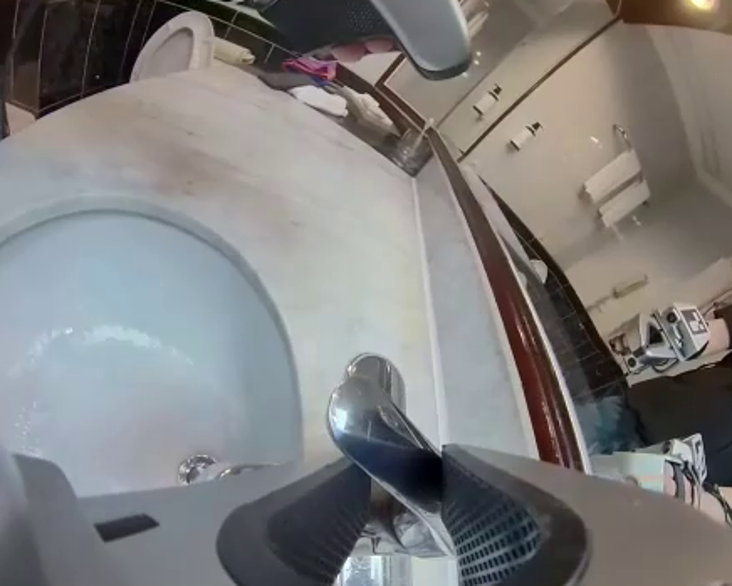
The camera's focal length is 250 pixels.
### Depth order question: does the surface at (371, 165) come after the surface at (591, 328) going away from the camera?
No.

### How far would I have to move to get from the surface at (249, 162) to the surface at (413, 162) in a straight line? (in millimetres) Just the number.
533

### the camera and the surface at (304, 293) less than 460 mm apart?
Yes.

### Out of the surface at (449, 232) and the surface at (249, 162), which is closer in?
surface at (249, 162)

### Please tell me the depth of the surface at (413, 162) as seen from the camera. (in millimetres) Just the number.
720

